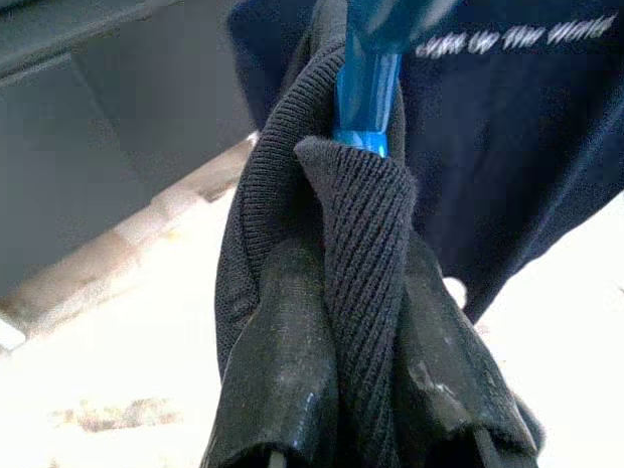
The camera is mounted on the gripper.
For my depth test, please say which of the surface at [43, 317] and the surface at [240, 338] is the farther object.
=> the surface at [43, 317]
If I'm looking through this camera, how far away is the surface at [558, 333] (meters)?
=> 0.810 metres
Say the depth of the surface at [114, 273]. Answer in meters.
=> 0.932 metres
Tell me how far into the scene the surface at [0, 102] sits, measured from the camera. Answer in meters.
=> 0.513 metres
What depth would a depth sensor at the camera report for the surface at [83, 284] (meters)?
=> 0.922 metres
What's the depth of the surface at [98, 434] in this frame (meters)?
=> 0.724 metres
